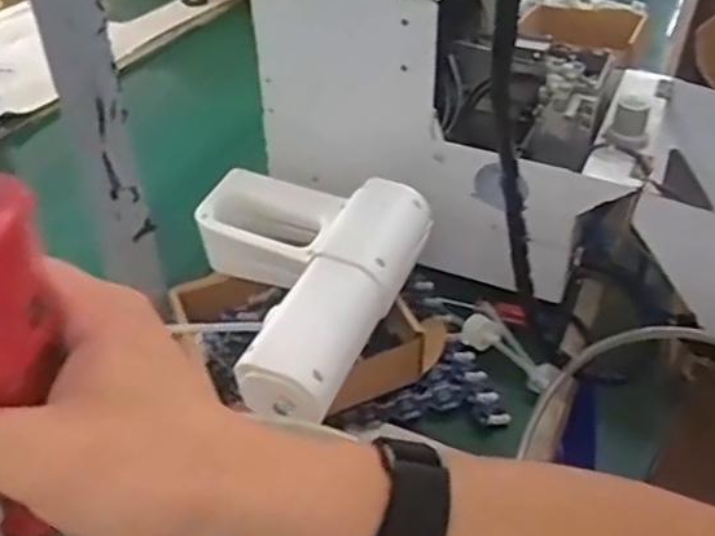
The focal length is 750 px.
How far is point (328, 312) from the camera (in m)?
0.540
